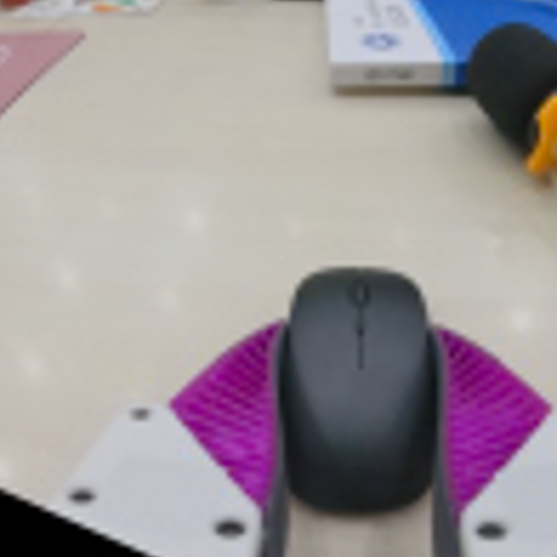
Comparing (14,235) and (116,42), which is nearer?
(14,235)

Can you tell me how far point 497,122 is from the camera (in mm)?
274

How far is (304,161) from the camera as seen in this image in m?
0.300

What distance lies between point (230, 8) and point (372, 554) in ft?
1.675

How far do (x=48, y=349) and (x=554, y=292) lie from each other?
0.807 ft

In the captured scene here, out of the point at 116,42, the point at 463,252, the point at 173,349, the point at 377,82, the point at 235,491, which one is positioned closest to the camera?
the point at 235,491

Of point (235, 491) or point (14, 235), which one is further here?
point (14, 235)

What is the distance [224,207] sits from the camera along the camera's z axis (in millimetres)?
277

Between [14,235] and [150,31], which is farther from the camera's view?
[150,31]

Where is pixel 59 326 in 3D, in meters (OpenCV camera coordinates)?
(-0.107, 0.029, 0.226)

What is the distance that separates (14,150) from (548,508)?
367 millimetres

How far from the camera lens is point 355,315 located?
167mm

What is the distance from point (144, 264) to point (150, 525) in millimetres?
184

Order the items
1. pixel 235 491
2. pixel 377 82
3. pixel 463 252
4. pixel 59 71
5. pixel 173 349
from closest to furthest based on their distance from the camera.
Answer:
1. pixel 235 491
2. pixel 173 349
3. pixel 463 252
4. pixel 377 82
5. pixel 59 71

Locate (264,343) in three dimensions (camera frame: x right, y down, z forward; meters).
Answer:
(-0.005, 0.021, 0.160)

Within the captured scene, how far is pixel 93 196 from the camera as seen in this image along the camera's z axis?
0.937 feet

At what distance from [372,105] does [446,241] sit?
0.459ft

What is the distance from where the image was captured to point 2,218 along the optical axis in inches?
10.82

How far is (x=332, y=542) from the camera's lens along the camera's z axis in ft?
0.530

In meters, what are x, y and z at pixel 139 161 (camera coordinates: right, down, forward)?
(-0.091, -0.070, 0.307)

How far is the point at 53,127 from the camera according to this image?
337 millimetres

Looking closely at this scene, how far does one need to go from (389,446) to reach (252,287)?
0.379 ft

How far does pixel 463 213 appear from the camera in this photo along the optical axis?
0.865 ft
